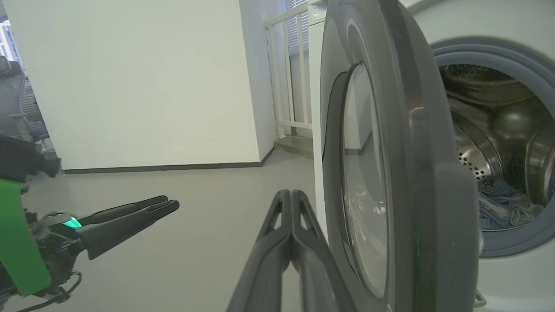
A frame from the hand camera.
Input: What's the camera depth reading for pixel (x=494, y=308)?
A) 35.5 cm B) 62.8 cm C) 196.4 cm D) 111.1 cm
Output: A
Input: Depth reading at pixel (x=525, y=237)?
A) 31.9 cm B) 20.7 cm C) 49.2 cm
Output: A
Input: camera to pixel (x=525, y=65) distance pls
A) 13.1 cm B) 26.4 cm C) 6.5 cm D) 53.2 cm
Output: B
